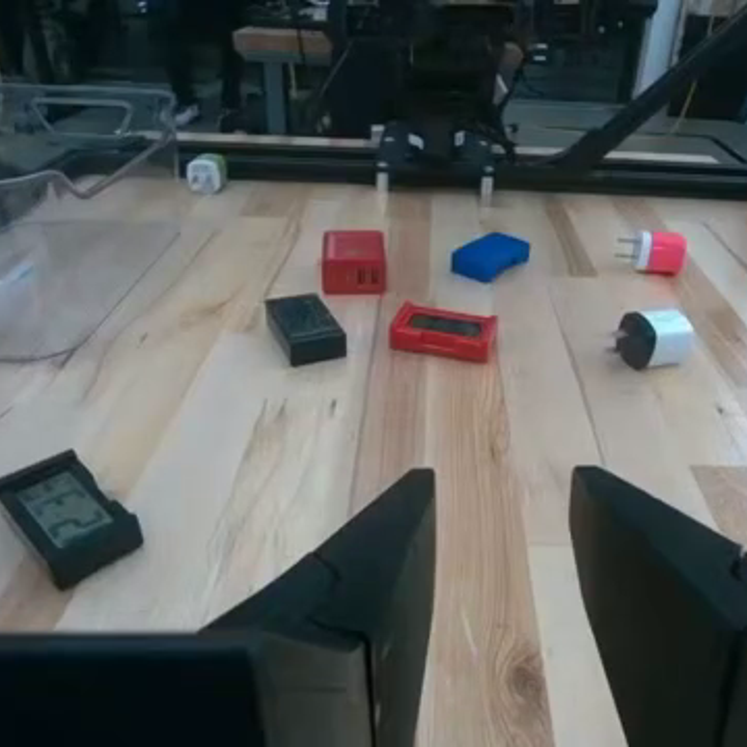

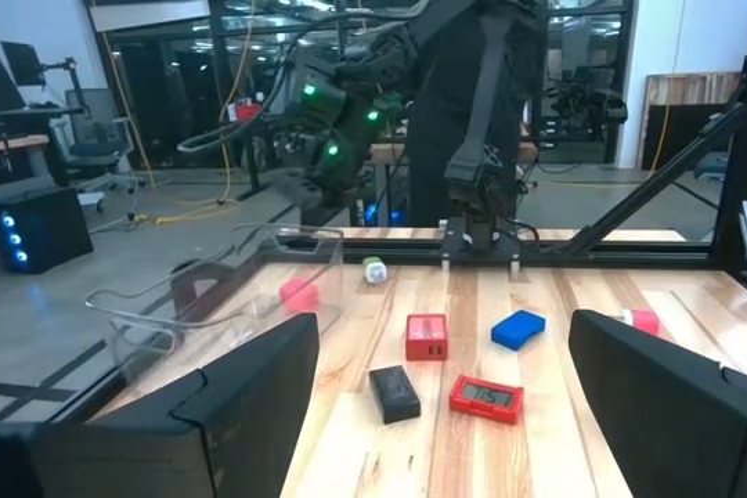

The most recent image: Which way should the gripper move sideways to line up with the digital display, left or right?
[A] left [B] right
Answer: B
